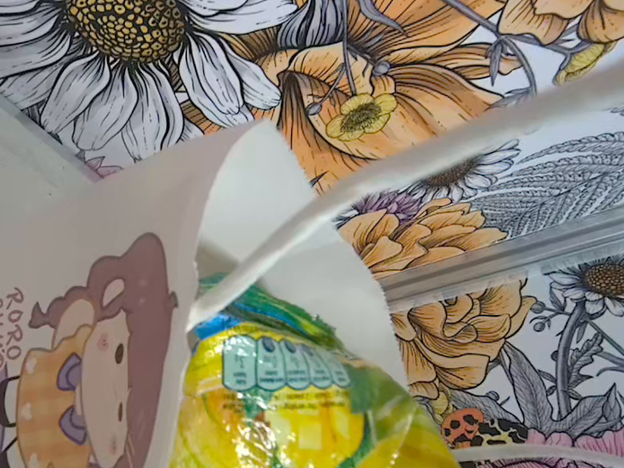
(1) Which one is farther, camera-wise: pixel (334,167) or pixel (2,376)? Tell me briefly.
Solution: Probably pixel (334,167).
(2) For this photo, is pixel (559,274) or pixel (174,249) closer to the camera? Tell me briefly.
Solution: pixel (174,249)
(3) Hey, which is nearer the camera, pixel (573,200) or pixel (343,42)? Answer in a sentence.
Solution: Pixel (343,42) sits closer.
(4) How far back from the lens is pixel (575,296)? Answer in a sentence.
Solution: It's roughly 816 millimeters from the lens.
